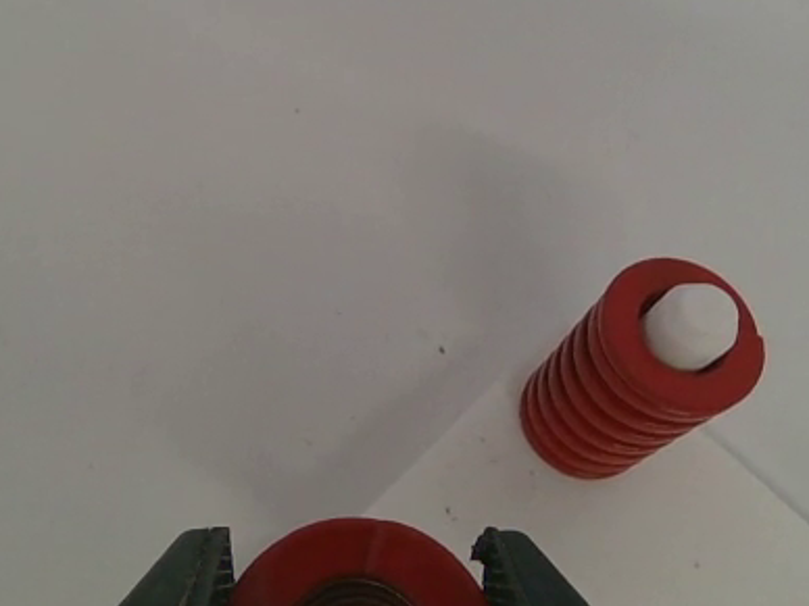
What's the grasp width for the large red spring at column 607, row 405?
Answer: about 29 mm
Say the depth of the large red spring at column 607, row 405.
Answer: about 152 mm
